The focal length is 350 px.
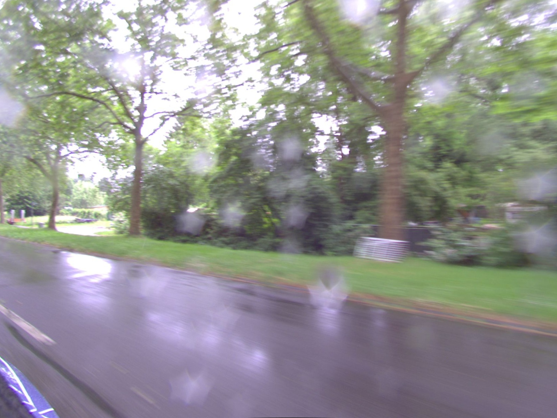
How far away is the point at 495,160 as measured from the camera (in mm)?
24504

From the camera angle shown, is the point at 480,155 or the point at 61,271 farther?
the point at 480,155

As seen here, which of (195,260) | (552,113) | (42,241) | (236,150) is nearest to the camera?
(195,260)

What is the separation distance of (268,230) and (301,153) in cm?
512

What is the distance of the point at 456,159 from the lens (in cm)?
2897

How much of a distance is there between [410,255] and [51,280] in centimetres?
850

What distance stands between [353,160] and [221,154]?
9090mm

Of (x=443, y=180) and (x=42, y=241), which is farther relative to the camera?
(x=443, y=180)

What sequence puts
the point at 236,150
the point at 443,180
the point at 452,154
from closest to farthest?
1. the point at 443,180
2. the point at 236,150
3. the point at 452,154

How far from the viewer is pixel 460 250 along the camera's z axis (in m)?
13.3

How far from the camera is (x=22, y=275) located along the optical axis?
876 centimetres

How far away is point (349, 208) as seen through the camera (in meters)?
20.4

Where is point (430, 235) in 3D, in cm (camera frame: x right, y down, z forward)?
(674, 115, 1513)

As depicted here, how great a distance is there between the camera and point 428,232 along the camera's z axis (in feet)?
49.8

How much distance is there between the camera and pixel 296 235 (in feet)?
59.2

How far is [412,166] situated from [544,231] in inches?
408

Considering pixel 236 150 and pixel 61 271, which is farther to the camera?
pixel 236 150

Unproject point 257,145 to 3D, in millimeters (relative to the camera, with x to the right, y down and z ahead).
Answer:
(-1247, -3739, 21100)

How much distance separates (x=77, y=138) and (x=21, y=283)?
21.0 metres

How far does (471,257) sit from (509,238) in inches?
87.8

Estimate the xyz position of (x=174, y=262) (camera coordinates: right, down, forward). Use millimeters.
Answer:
(-2780, 1392, 9432)

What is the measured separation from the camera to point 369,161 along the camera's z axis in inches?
790

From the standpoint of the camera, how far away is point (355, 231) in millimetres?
17527
